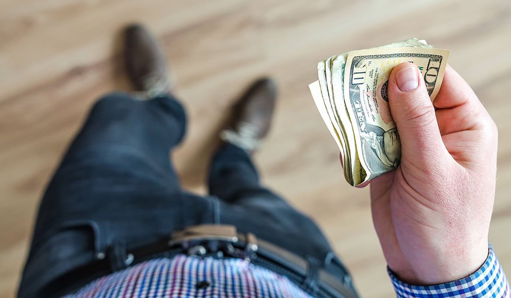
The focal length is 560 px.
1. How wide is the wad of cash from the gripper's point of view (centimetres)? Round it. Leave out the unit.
8
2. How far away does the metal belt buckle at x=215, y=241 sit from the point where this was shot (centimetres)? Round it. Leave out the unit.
45
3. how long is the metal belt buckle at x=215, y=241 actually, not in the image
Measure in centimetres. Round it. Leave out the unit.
7
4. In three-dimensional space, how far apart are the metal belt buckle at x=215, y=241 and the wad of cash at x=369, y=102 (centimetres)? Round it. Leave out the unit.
17
